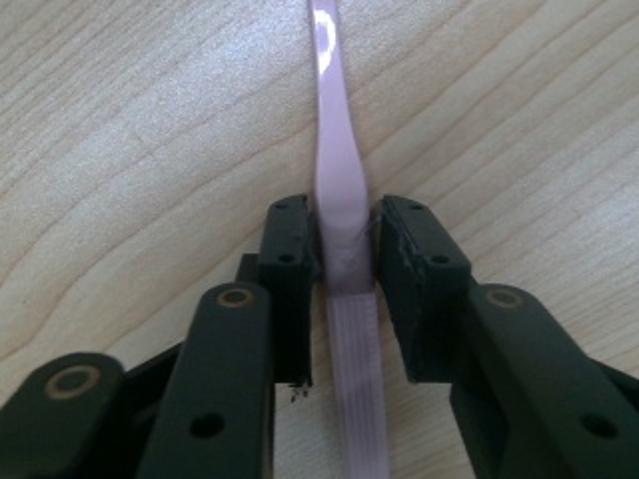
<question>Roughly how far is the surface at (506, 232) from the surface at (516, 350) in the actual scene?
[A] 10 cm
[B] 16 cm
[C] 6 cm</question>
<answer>C</answer>
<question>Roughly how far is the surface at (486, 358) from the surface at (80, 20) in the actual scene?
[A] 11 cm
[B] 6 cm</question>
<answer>A</answer>
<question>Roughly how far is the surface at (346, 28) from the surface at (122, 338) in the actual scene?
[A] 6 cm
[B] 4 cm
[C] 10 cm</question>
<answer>C</answer>
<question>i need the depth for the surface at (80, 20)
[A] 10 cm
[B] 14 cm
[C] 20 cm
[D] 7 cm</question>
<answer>A</answer>
